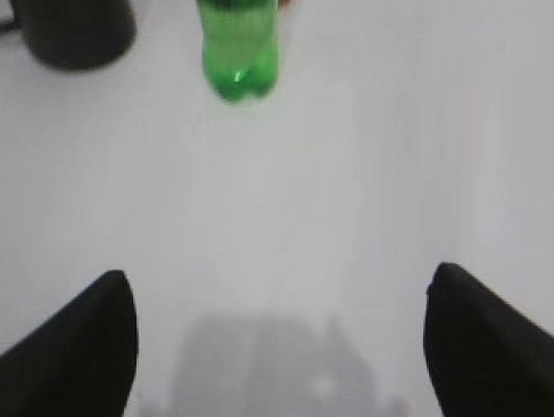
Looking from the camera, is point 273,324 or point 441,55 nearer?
point 273,324

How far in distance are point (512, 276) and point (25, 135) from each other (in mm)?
339

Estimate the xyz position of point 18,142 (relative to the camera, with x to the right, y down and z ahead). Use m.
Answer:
(-0.179, -0.046, 0.394)

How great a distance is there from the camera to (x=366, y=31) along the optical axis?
1.422 ft

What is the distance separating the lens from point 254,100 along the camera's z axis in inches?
16.04

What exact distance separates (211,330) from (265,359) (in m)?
0.037

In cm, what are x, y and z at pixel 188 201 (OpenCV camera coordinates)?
(-5.9, -0.5, 37.3)

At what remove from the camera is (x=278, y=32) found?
43.5cm

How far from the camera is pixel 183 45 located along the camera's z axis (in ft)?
1.411

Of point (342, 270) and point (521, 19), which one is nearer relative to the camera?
point (342, 270)

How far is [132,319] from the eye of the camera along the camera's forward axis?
118 mm

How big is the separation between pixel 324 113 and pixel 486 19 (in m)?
0.158

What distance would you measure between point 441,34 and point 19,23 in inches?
12.18

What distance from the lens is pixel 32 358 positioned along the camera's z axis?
0.281 feet

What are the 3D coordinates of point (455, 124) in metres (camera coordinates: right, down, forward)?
(0.128, -0.060, 0.396)

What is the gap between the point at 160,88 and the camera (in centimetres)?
41.3

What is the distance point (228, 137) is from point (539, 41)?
9.95 inches

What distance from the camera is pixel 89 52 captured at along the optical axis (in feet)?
1.324

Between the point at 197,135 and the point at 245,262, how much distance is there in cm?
10.2

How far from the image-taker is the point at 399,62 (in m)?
0.421
